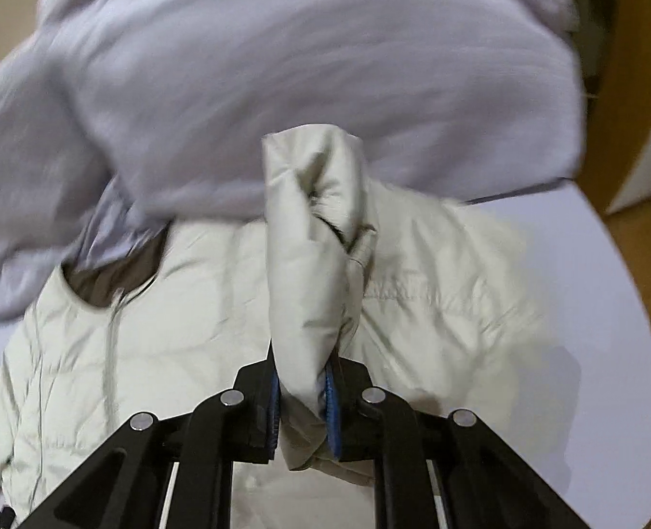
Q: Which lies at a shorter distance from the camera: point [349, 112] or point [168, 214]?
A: Point [349, 112].
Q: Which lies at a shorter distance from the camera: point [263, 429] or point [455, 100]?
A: Point [263, 429].
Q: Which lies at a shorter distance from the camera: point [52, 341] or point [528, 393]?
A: Point [528, 393].
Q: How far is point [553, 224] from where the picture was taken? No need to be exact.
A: That's 10 inches.
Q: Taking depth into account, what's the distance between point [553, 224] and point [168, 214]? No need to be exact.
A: Approximately 16 inches.
